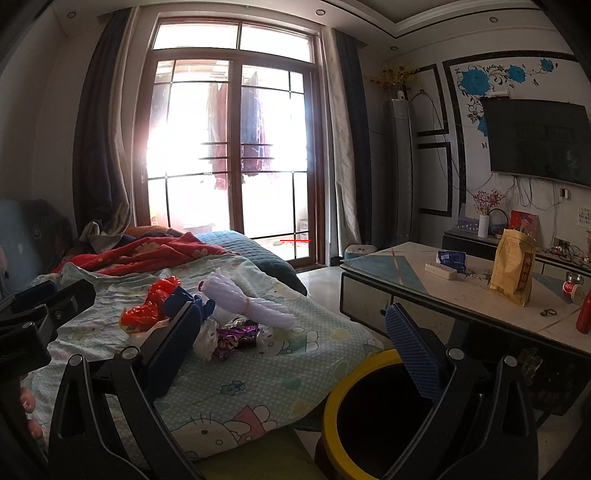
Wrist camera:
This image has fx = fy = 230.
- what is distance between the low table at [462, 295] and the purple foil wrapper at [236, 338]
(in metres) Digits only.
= 0.78
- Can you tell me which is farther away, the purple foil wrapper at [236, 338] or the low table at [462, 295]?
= low table
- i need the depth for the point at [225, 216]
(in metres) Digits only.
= 1.91
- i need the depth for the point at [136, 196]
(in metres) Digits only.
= 1.44
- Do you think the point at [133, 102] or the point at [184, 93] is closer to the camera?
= point at [133, 102]
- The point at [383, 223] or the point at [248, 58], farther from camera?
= point at [383, 223]
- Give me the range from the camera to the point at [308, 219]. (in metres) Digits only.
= 2.30
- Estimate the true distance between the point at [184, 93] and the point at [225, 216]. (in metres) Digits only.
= 1.18
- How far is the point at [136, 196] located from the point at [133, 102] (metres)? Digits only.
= 0.77
